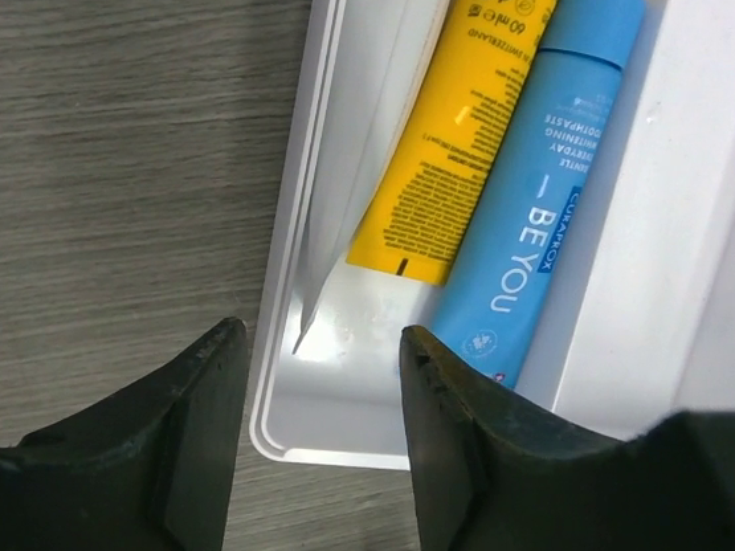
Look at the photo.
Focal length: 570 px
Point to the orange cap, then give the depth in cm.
I can't answer that: there isn't an orange cap in the photo.
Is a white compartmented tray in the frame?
yes
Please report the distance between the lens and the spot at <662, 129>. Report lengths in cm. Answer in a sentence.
The spot at <662, 129> has a depth from the camera of 22.9 cm.
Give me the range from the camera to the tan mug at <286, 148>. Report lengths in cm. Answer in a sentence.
I can't see the tan mug here.
